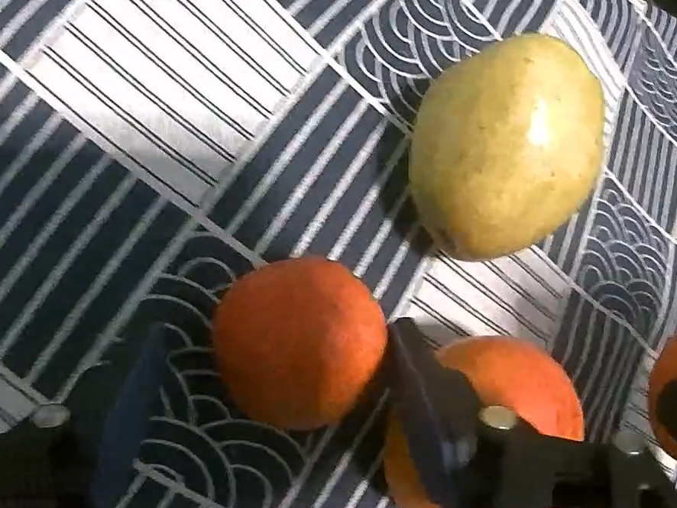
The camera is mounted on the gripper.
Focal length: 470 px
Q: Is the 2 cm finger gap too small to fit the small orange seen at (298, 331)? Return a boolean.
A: true
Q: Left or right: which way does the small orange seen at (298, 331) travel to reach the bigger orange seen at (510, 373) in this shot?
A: right
